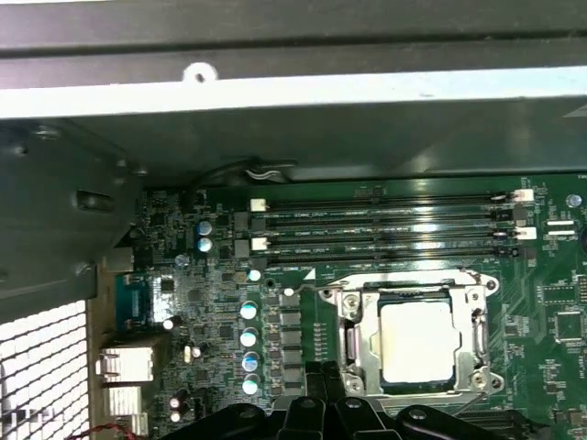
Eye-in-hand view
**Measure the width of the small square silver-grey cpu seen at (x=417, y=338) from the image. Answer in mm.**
43 millimeters

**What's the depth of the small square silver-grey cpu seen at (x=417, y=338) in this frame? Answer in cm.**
19.9 centimeters

